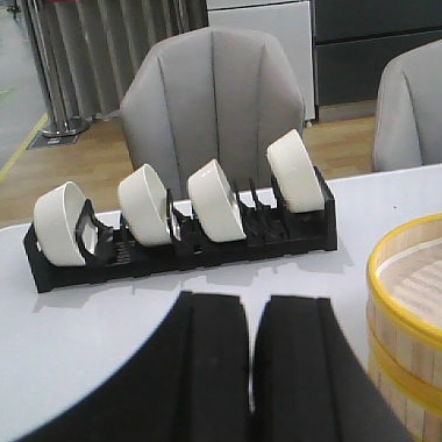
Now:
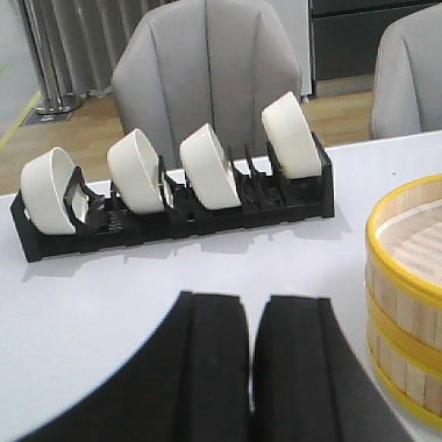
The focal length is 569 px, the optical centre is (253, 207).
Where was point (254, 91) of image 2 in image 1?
[258, 120]
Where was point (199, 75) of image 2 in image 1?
[205, 104]
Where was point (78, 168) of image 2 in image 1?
[88, 200]
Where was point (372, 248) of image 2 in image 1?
[373, 286]
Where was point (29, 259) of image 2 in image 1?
[40, 290]
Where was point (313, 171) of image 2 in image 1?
[316, 206]
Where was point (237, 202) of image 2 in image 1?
[243, 236]
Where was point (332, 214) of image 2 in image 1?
[334, 247]
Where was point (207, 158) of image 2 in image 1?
[214, 193]
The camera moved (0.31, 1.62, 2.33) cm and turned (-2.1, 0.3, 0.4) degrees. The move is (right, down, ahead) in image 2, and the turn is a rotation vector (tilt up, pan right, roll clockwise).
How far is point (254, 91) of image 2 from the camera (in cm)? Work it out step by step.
Match in image 1: (258, 120)
Lens distortion: small
Corrected for the turn = (258, 120) rotated by (2.1, -0.3, -0.4) degrees = (254, 99)
Shift in y = 99 - 91 = 8 px, too small to triangulate
Depth by eye: about 154.1 cm
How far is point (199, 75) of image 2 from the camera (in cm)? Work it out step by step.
Match in image 1: (205, 104)
Lens distortion: small
Corrected for the turn = (205, 104) rotated by (2.1, -0.3, -0.4) degrees = (201, 83)
Shift in y = 83 - 75 = 8 px, too small to triangulate
Depth by eye: about 158.0 cm
